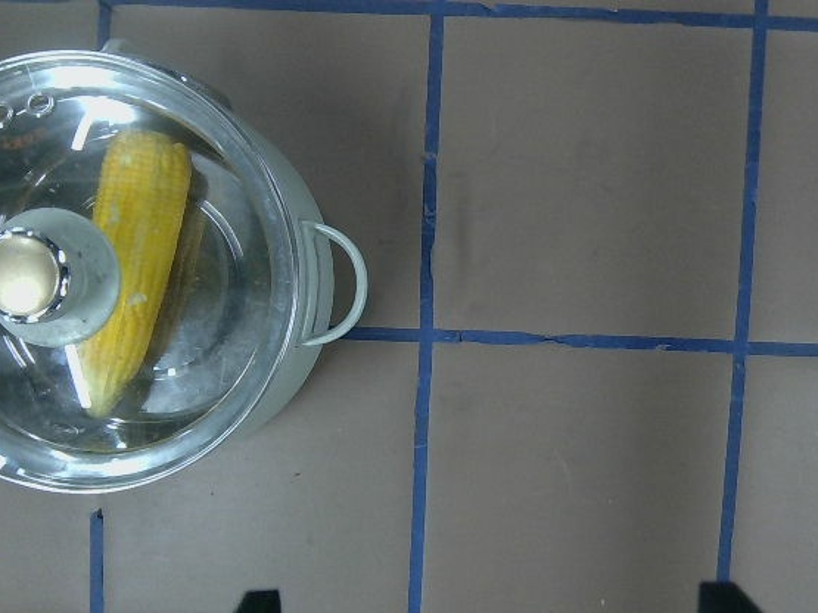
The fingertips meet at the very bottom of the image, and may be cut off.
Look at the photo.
Robot, how far up or down in your own frame do you need to shift to line up with the corn at pixel (145, 170) (cm)? Roughly is fine. Spell it out. Fifteen centimetres up
For alignment with the lid, would you move the gripper left or right? Left
How far must the jaws travel forward to reach the level of the corn at pixel (145, 170) (cm)? Roughly is fine. Spell it out. Twenty-six centimetres
The lid — how far ahead of the fingertips along the approach axis (cm)? Roughly is fine. Spell it out. Twenty-six centimetres
how far is the corn at pixel (145, 170) off the gripper centerline, left or right (cm)? Roughly is fine. Spell it out. Nineteen centimetres to the left
What vertical jog, in the tool frame, puts the fingertips in line with the lid (cm)? Roughly is fine. Spell it out. Ten centimetres up
